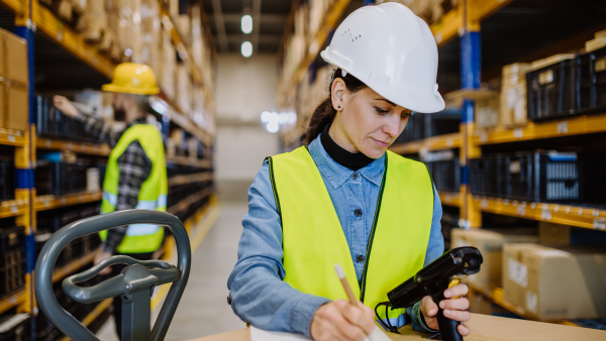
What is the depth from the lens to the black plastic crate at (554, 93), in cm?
207.4
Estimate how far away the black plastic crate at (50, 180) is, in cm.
279.7
